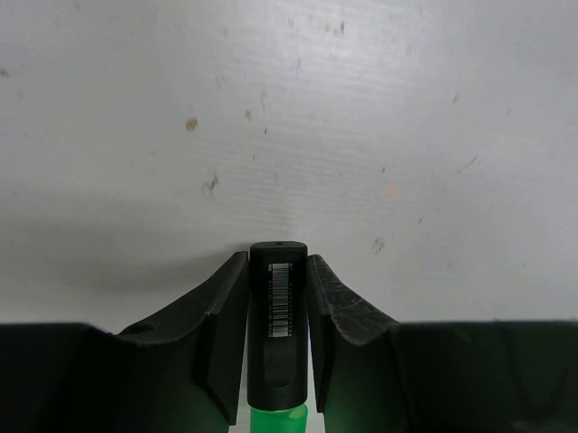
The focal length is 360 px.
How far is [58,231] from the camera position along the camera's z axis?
0.15 metres

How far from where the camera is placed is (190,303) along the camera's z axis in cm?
9.1

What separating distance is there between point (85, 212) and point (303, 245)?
0.09 meters

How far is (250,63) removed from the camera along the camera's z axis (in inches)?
5.96

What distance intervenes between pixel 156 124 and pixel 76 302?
8.6 centimetres

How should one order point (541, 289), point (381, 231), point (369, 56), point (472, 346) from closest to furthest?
point (472, 346) < point (369, 56) < point (381, 231) < point (541, 289)

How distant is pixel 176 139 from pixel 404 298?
14.3 centimetres

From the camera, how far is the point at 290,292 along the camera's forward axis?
5.63 inches

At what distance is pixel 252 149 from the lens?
159 mm

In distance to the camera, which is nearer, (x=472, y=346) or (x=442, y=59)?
(x=472, y=346)

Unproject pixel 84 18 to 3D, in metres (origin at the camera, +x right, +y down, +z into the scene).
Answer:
(-0.078, -0.075, 0.135)

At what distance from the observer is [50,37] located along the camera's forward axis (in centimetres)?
13.4

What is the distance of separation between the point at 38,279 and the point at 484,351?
0.17 metres

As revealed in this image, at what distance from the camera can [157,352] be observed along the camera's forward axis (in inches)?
1.83

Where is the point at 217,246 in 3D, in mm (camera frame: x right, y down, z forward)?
(-33, 14, 165)

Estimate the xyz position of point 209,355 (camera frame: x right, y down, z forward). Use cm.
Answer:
(-1.6, 2.9, 7.3)

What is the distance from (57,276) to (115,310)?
0.03 metres

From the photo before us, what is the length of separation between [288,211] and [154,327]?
103mm

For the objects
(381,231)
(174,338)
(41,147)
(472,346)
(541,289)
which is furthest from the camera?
(541,289)

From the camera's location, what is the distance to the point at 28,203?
14.4 centimetres

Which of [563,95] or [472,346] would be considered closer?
[472,346]

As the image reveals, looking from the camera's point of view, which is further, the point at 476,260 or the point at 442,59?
the point at 476,260

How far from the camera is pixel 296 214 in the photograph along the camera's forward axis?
0.17 metres
